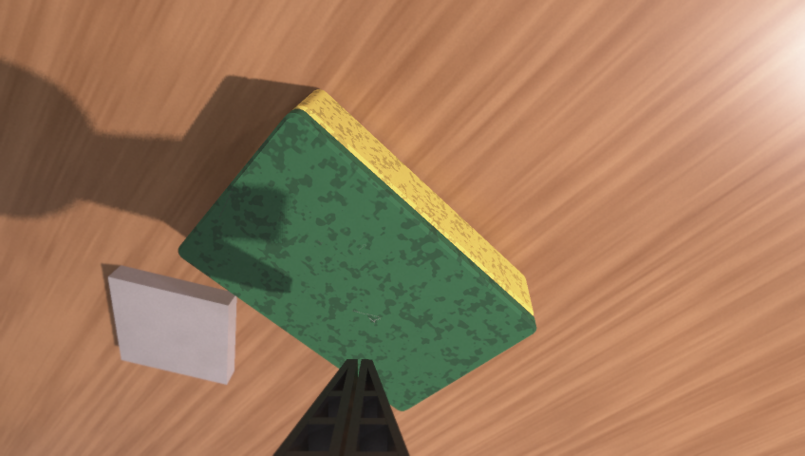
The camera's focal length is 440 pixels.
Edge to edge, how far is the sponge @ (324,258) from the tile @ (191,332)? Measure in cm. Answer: 2.8 centimetres
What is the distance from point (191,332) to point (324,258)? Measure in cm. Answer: 9.3 centimetres
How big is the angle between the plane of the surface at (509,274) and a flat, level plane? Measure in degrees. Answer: 90 degrees
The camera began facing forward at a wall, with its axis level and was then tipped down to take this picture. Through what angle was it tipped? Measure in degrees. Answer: 59 degrees
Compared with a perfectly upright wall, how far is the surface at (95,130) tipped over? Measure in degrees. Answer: 90 degrees
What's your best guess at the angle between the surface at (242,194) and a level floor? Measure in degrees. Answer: 0 degrees
